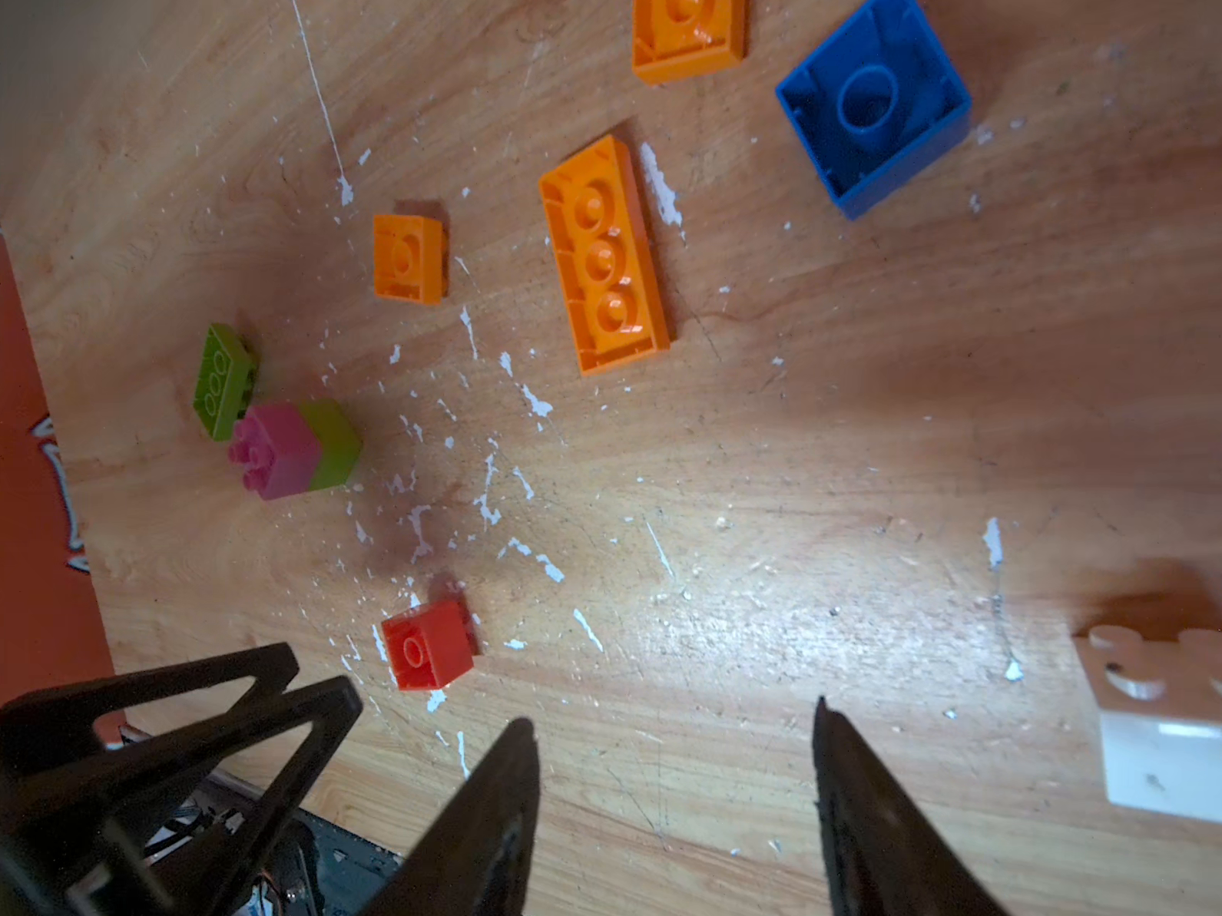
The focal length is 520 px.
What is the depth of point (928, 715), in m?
0.152
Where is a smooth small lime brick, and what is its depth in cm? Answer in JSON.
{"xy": [330, 427], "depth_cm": 26.6}
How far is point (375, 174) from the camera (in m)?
0.236
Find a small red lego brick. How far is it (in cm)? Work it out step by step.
Pixel: (428, 635)
Edge pixels: (389, 657), (471, 636)
Size in pixels = √((471 - 389)² + (657 - 636)²) = 85 px
Physical size ≈ 3.8 cm
Distance = focal length × physical size / size in pixels = 520 × 3.8 / 85 = 23.2 cm
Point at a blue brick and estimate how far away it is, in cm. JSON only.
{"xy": [873, 100], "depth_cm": 12.3}
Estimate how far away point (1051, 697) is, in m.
0.137
